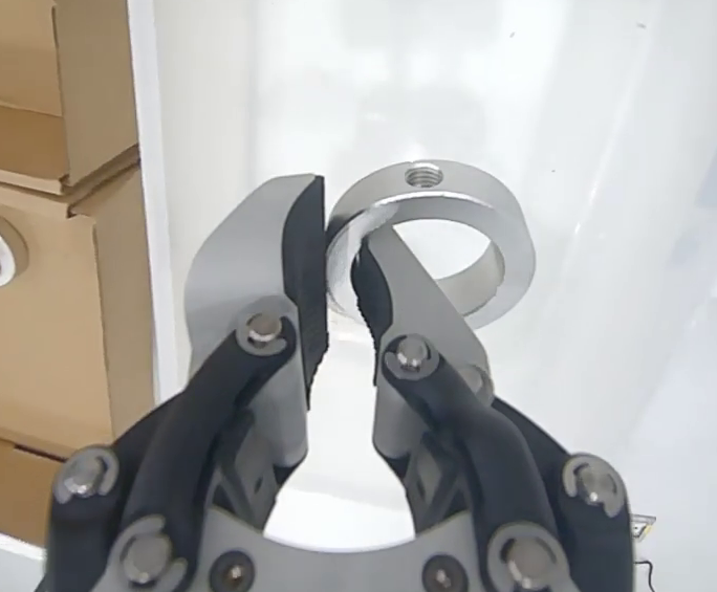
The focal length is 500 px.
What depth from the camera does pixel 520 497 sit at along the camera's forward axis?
72 mm

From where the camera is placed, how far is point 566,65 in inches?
8.46

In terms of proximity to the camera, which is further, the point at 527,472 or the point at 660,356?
the point at 660,356

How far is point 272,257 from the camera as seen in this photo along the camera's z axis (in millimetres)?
97

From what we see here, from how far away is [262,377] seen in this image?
83 mm

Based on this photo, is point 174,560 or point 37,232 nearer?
point 174,560

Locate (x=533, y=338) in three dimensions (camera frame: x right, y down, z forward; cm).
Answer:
(10.2, 2.5, 30.2)

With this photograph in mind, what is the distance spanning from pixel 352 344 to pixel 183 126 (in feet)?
0.540

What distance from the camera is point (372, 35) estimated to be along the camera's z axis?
21.9 centimetres

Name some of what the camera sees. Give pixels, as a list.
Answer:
- silver metal ring (431, 246)

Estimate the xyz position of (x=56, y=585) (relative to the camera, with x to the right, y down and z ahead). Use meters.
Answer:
(-0.037, 0.036, 0.063)

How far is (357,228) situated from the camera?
0.393 feet

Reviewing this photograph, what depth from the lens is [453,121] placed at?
0.236m

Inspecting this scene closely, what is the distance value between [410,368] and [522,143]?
18.7 cm

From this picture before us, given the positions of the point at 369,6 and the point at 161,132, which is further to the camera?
the point at 161,132

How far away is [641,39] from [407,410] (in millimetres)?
209

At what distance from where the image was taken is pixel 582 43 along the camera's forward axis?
209 mm

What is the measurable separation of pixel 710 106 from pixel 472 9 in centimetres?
11.6
